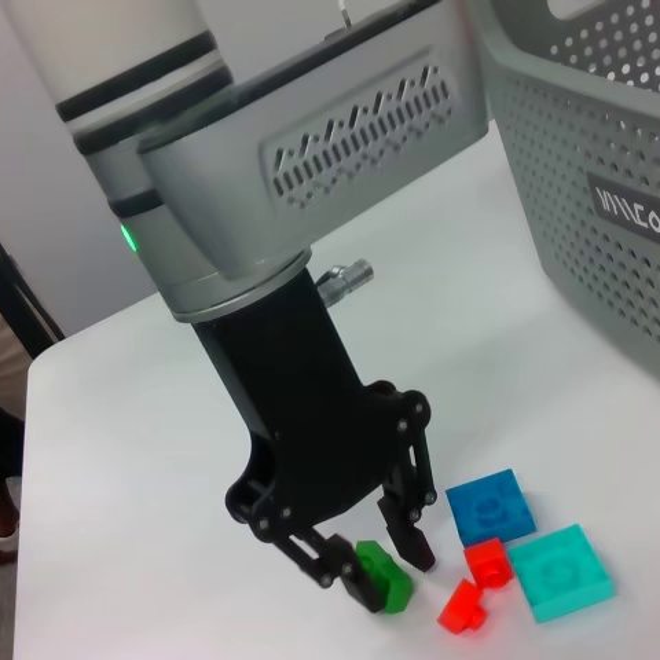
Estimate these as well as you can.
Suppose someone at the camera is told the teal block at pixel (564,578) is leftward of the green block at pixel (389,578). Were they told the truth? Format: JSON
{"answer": "no"}
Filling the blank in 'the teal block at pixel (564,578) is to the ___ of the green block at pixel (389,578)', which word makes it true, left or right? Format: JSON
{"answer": "right"}
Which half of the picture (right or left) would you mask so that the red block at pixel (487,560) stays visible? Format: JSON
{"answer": "left"}
